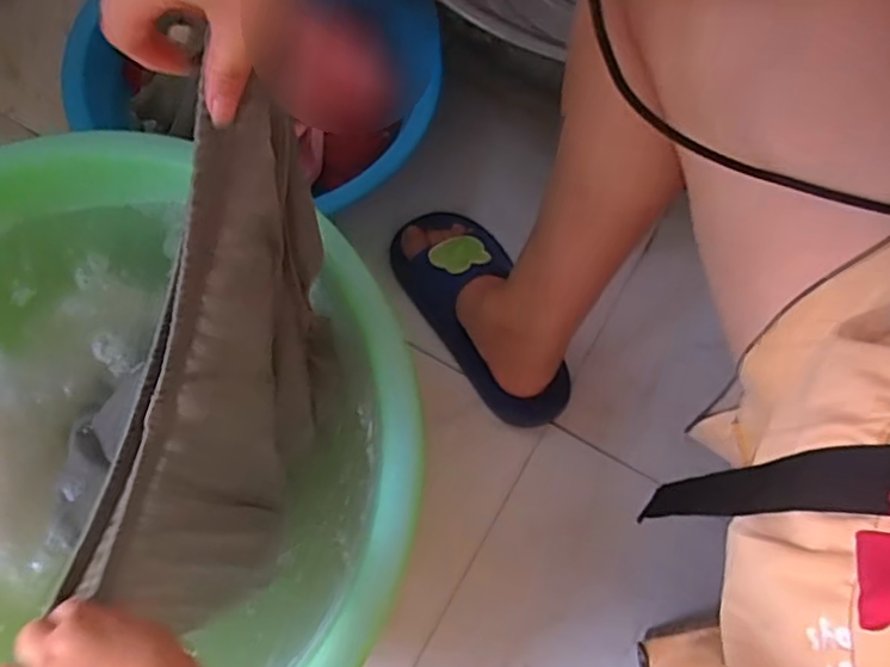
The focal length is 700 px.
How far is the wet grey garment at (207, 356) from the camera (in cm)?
44.1
